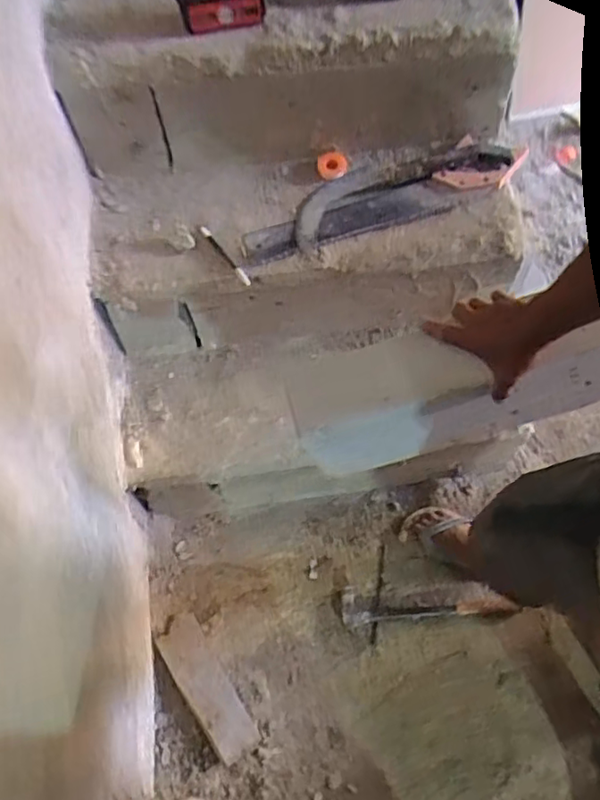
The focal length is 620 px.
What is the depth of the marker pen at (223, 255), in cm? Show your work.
Edges: (199, 227), (250, 285)
Real size across the view ≈ 13.5 cm
Size in pixels = √((250 - 199)² + (285 - 227)²) = 77 px
Distance = focal length × real size / size in pixels = 620 × 13.5 / 77 = 108.7 cm
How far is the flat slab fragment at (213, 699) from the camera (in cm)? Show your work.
Edges: (170, 622), (244, 754)
Real size across the view ≈ 28.2 cm
Size in pixels = √((244 - 170)² + (754 - 622)²) = 151 px
Distance = focal length × real size / size in pixels = 620 × 28.2 / 151 = 115.8 cm
